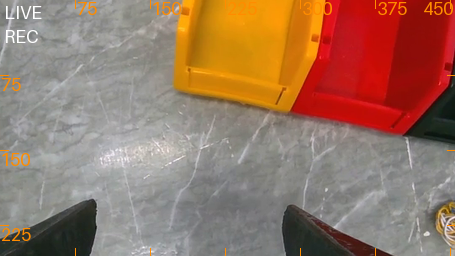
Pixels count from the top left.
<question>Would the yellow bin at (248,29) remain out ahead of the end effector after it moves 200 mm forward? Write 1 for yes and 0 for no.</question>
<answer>1</answer>
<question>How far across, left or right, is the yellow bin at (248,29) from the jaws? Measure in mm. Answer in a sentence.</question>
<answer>My estimate is 53 mm to the right.</answer>
